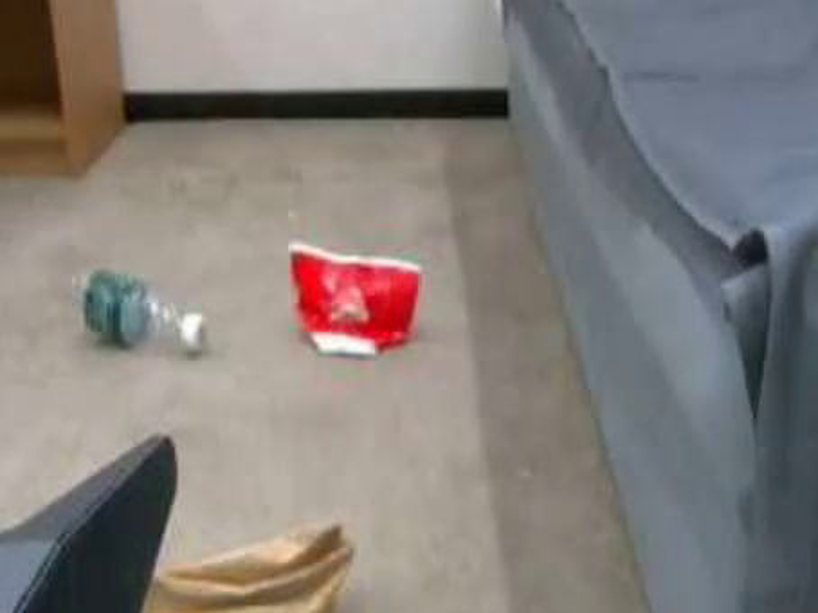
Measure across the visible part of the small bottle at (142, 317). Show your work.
Physical size ≈ 16.2 cm
Opposite edges: (78, 297), (206, 337)
Apparent size = √((206 − 78)² + (337 − 297)²) = 134 px
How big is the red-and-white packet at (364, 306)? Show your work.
Physical size ≈ 14.5 cm
Opposite edges: (295, 295), (413, 314)
Apparent size = √((413 − 295)² + (314 − 295)²) = 120 px
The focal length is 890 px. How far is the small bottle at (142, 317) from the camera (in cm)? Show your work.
Distance from the camera = focal length × physical size ÷ apparent size = 890 × 16.2 ÷ 134 = 107.6 cm
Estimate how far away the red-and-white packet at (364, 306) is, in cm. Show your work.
Distance from the camera = focal length × physical size ÷ apparent size = 890 × 14.5 ÷ 120 = 107.5 cm
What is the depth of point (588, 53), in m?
0.839
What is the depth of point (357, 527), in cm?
81.2
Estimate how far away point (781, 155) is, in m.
0.549
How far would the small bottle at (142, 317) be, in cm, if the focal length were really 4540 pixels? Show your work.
Distance from the camera = focal length × physical size ÷ apparent size = 4540 × 16.2 ÷ 134 = 548.9 cm
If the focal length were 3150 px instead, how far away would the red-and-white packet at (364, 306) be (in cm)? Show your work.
Distance from the camera = focal length × physical size ÷ apparent size = 3150 × 14.5 ÷ 120 = 380.6 cm
